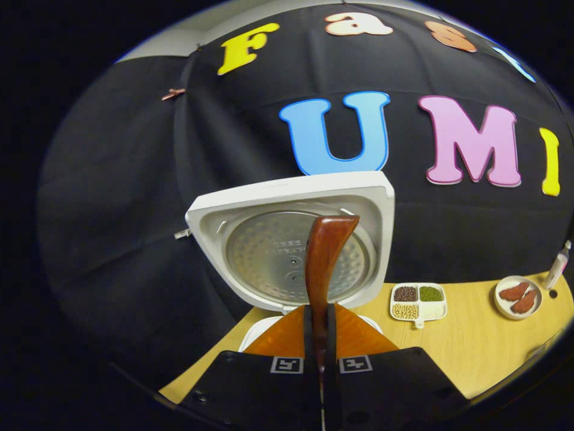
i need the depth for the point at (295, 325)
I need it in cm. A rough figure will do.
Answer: 10
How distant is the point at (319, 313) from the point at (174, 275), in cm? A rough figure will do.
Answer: 91
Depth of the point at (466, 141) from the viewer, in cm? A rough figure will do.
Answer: 32
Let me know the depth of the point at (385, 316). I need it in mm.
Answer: 363
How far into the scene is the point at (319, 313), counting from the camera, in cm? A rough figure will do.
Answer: 12
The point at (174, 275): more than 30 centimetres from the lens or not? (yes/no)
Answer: yes
